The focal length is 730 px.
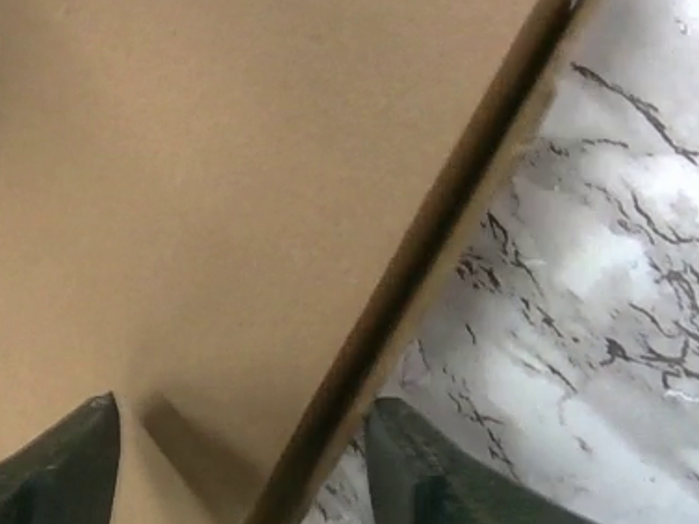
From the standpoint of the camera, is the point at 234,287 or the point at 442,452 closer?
the point at 442,452

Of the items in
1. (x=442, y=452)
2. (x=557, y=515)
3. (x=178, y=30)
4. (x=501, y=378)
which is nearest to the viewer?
(x=557, y=515)

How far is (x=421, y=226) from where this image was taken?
0.14 meters

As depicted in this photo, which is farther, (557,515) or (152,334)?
(152,334)

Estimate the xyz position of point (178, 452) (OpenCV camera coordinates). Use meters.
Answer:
(-0.036, 0.041, 0.150)

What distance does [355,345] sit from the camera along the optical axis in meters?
0.14

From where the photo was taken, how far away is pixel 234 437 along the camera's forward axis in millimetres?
146

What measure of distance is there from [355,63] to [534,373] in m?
0.08

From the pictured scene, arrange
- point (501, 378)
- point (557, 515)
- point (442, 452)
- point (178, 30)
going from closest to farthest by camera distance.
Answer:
point (557, 515) → point (442, 452) → point (178, 30) → point (501, 378)

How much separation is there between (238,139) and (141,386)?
0.184ft

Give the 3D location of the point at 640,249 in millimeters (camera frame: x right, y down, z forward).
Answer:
(58, -2, 153)

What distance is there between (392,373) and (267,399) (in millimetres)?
36

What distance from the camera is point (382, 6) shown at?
130mm

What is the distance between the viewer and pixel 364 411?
166 mm

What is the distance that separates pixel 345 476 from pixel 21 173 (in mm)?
104

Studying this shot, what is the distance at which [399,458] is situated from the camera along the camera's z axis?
115 millimetres

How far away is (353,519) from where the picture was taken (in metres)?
0.18

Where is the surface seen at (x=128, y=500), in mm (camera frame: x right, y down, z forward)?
(-49, 53, 156)

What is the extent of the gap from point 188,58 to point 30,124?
1.61 inches

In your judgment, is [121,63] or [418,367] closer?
[121,63]

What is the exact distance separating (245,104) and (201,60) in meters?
0.01

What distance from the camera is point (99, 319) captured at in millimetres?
154

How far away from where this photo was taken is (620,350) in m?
0.16
